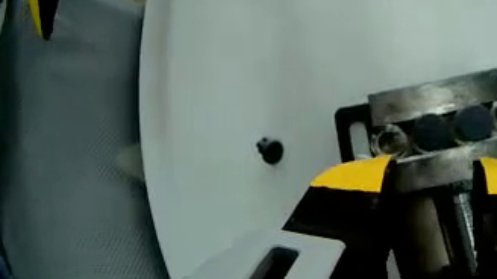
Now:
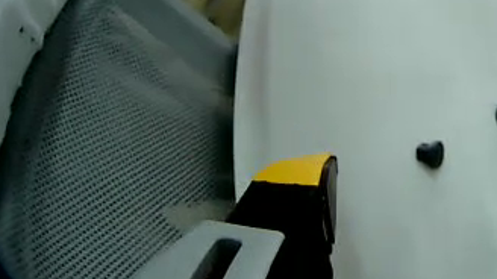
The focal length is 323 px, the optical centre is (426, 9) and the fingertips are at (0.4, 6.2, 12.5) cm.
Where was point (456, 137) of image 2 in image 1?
[296, 136]
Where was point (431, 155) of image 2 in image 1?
[268, 152]
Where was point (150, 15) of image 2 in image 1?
[71, 6]
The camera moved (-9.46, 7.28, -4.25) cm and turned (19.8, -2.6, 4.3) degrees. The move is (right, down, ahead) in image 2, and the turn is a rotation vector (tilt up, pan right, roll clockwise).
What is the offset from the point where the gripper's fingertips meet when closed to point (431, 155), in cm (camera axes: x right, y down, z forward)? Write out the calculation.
In image 1: (268, 152)
Lens distortion: too large to triangulate
Depth ≈ 18.8 cm
Right of the camera ≈ 0.4 cm
Down from the camera ≈ 9.1 cm
From the fingertips = (right, down, depth) − fingertips = (0.4, 9.1, 18.8) − (0.4, 6.2, 12.5) = (0.0, 2.9, 6.3) cm
Is that point where the fingertips would close? no
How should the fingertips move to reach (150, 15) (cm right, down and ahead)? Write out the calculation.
In image 1: (71, 6)
Lens distortion: too large to triangulate
Depth ≈ 19.4 cm
Right of the camera ≈ -22.7 cm
Down from the camera ≈ 0.5 cm
From the fingertips = (right, down, depth) − fingertips = (-22.7, 0.5, 19.4) − (0.4, 6.2, 12.5) = (-23.1, -5.7, 6.9) cm
Is that point where the fingertips would close? no
